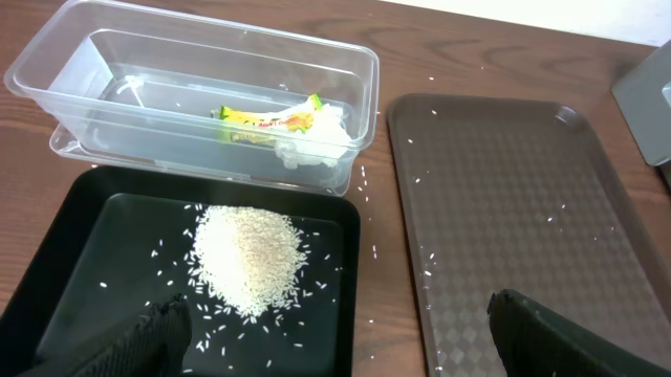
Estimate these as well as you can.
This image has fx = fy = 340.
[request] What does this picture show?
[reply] A clear plastic container holding a colourful wrapper and some whitish material sits on a wooden table beside two dark trays, one with a pile of small white grains, with a pair of dark gripper fingers at the bottom edge.
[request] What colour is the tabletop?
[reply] The tabletop is brown.
[request] What's the depth of the black tray seen at [95, 211] in this frame? (in inches) Number only.
[reply] 13.2
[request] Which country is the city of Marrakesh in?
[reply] Morocco
[request] Let me know the depth of the surface at [147, 250]. (in inches) Number only.
[reply] 12.9
